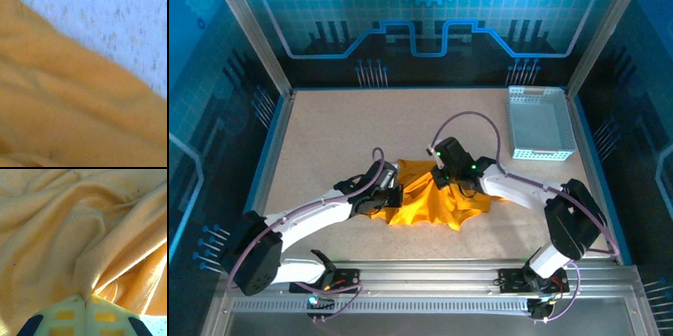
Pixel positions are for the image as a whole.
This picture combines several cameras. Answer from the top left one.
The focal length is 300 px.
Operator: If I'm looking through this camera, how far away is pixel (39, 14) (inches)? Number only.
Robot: 8.7
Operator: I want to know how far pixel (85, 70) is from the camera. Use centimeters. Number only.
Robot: 20.0
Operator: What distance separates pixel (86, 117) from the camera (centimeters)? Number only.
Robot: 18.0
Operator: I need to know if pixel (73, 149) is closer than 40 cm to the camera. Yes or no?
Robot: Yes
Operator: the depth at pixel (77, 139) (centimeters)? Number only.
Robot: 17.3
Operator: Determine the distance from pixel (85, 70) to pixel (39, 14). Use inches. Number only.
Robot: 2.2
